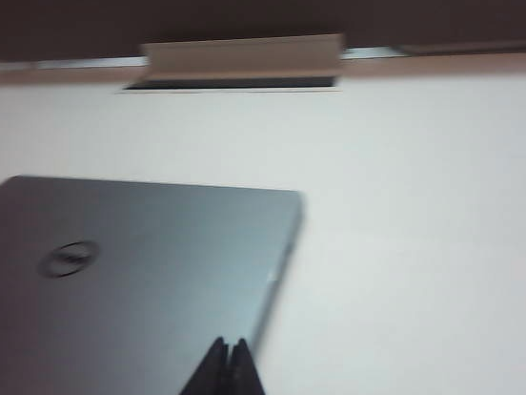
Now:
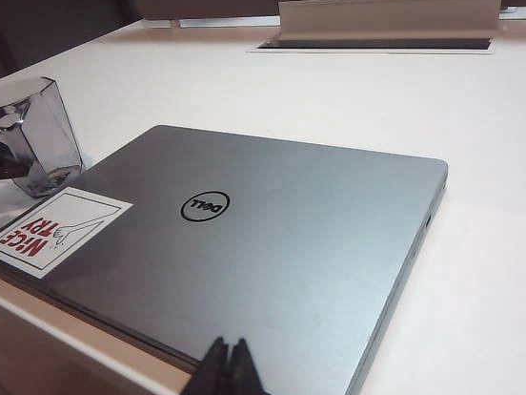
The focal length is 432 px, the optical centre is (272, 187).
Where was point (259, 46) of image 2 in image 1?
[126, 87]
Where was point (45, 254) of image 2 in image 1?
out of view
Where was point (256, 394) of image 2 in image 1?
on the gripper
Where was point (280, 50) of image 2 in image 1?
[148, 90]
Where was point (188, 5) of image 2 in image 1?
[46, 46]
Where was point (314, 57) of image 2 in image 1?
[182, 97]
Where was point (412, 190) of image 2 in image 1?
[271, 220]
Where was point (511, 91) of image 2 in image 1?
[352, 123]
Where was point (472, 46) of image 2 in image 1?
[320, 84]
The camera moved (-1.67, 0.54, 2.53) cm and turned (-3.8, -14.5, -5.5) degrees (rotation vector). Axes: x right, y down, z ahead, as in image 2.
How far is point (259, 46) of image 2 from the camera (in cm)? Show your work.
Match in image 1: (126, 87)
Lens distortion: small
Corrected for the turn = (126, 87) rotated by (3.8, 14.5, 5.5) degrees = (250, 54)
Disparity in x = 250 − 259 = -9 px, too small to triangulate
Depth ≈ 78.5 cm
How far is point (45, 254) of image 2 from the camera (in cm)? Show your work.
Match in image 1: out of view, so can't triangulate
Depth ≈ 32.6 cm
